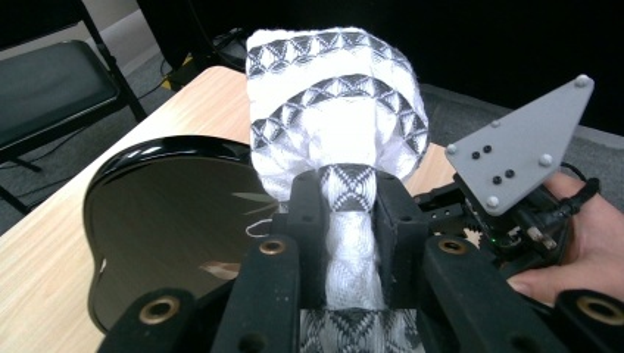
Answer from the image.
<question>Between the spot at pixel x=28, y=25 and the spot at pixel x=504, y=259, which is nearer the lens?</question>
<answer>The spot at pixel x=504, y=259</answer>
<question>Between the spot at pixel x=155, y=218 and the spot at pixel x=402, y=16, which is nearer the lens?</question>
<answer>The spot at pixel x=155, y=218</answer>
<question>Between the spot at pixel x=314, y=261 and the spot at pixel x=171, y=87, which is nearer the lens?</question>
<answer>The spot at pixel x=314, y=261</answer>
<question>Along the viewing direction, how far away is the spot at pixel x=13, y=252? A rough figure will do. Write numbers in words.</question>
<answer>Thirty-seven centimetres</answer>
